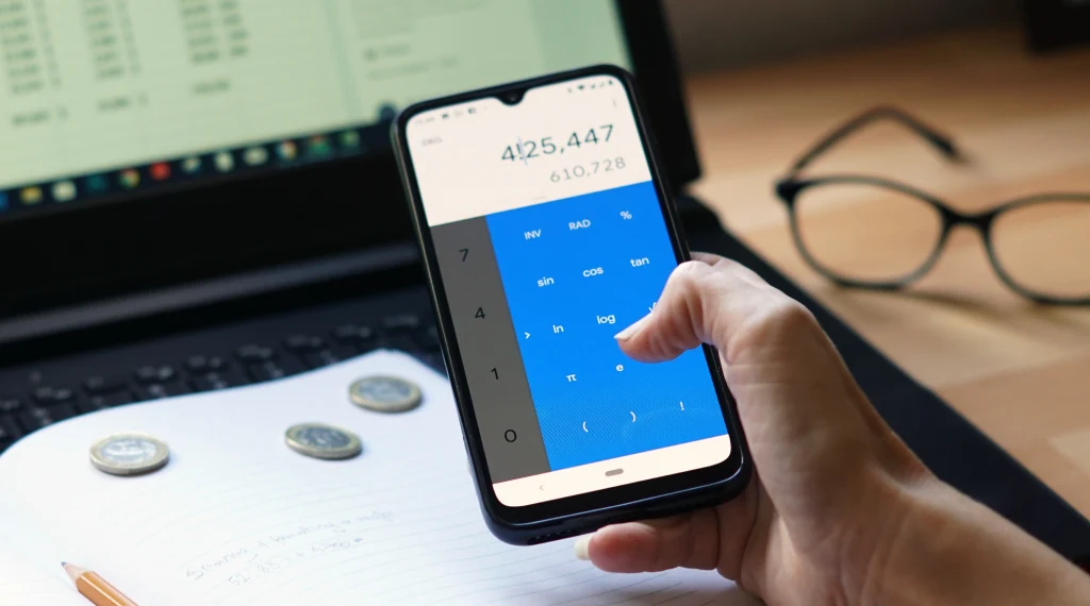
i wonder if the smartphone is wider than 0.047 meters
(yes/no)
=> yes
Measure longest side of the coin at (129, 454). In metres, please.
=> 0.023 meters
